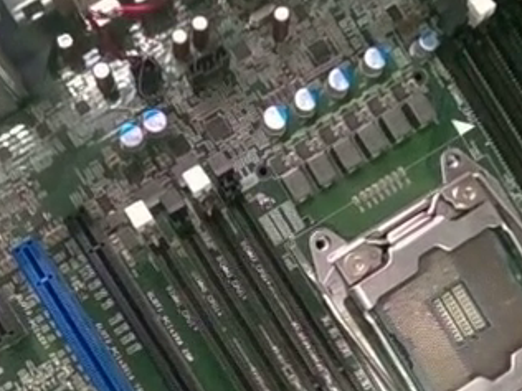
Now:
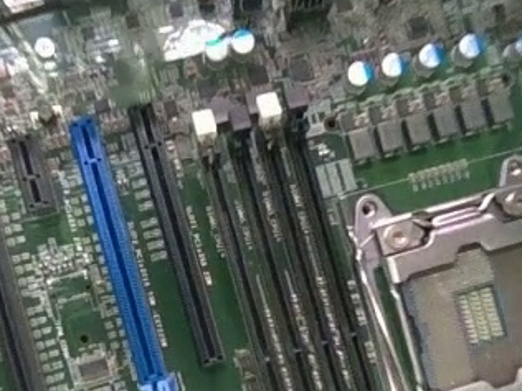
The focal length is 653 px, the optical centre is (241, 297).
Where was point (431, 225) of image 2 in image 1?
[387, 242]
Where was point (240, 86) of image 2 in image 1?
[165, 162]
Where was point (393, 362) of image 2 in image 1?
[388, 383]
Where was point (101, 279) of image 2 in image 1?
[87, 386]
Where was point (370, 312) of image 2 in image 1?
[352, 342]
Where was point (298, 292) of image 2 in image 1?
[277, 343]
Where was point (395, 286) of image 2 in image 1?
[368, 311]
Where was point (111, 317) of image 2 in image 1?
out of view
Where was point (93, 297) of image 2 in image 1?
out of view
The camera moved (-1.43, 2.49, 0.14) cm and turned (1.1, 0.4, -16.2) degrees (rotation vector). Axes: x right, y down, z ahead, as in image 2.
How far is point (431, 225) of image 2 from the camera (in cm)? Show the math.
Match in image 1: (387, 242)
Lens distortion: small
Corrected for the turn = (387, 242) rotated by (-1.1, -0.4, 16.2) degrees = (390, 297)
Shift in y = 297 - 225 = 72 px
Pixels from centre = 297 - 297 = 0 px
Depth = (focal length · move down - pixels from centre · move ahead) / shift = (653 · 2.49 - 0 · 0.14) / 72 = (1625.97 - 0) / 72 = 1625.97 / 72 = 22.6 cm
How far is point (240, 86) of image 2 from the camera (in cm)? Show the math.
Match in image 1: (165, 162)
Lens distortion: small
Corrected for the turn = (165, 162) rotated by (-1.1, -0.4, 16.2) degrees = (200, 158)
Shift in y = 158 - 86 = 72 px
Pixels from centre = 158 - 297 = -139 px
Depth = (focal length · move down - pixels from centre · move ahead) / shift = (653 · 2.49 - (-139) · 0.14) / 72 = (1625.97 - (-19.46)) / 72 = 1645.43 / 72 = 22.9 cm
